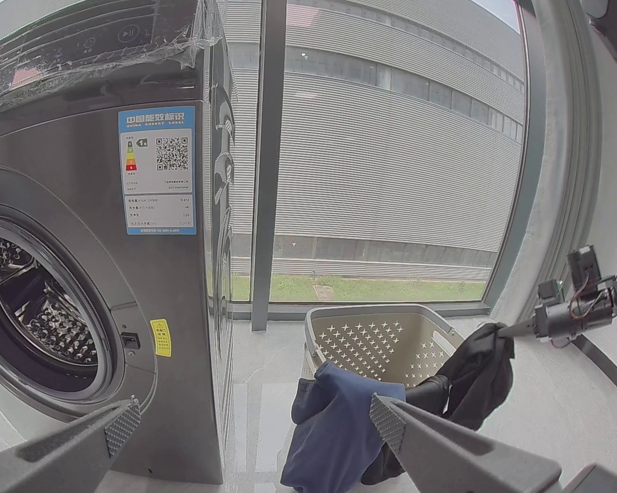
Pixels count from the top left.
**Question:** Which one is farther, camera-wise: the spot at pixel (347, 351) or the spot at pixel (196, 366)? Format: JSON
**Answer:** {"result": "spot at pixel (347, 351)"}

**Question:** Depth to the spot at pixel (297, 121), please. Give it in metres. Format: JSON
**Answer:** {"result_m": 0.899}

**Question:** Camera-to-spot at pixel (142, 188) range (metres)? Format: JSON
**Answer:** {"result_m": 0.178}

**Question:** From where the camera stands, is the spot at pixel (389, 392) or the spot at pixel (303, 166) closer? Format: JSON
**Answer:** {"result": "spot at pixel (389, 392)"}

